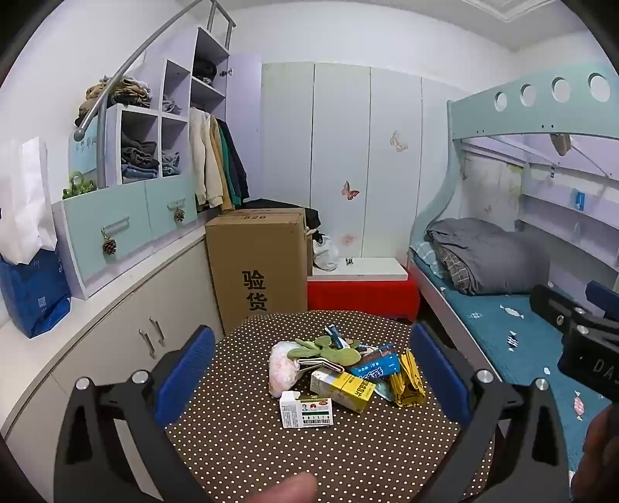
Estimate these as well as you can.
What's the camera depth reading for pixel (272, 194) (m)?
approx. 1.649 m

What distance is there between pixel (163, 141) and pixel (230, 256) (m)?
approx. 0.715 m

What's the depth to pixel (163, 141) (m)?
approx. 0.943 m

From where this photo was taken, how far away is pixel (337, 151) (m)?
approx. 1.532 m

